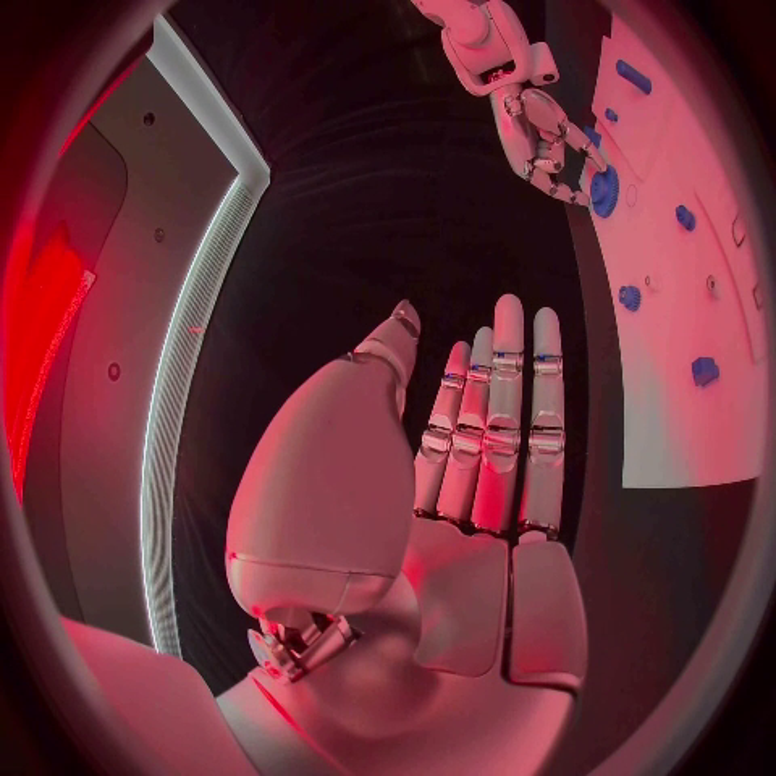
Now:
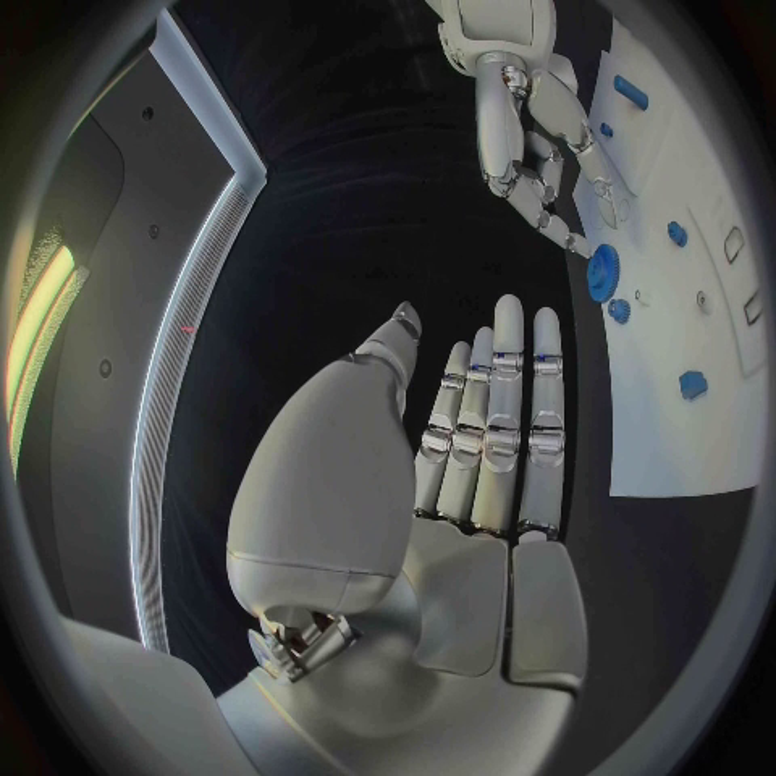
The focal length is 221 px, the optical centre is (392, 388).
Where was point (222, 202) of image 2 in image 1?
[226, 204]
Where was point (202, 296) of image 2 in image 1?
[209, 297]
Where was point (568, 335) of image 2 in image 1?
[576, 326]
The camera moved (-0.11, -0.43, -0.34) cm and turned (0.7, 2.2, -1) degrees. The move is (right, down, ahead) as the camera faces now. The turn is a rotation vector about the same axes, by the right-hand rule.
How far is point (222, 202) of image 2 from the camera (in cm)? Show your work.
In image 1: (226, 204)
Lens distortion: too large to triangulate
Depth ~ 87.6 cm
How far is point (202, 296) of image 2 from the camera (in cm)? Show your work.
In image 1: (209, 297)
Lens distortion: too large to triangulate
Depth ~ 87.4 cm
